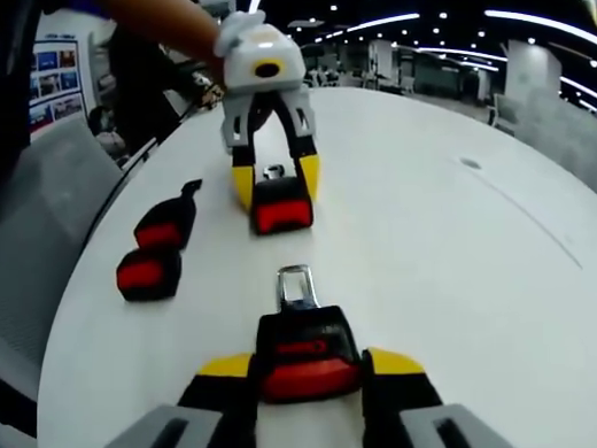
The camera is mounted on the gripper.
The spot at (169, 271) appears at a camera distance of 6.1 in.
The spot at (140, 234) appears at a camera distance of 7.2 in.
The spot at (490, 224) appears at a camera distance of 7.9 in.
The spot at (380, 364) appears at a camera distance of 3.2 in.
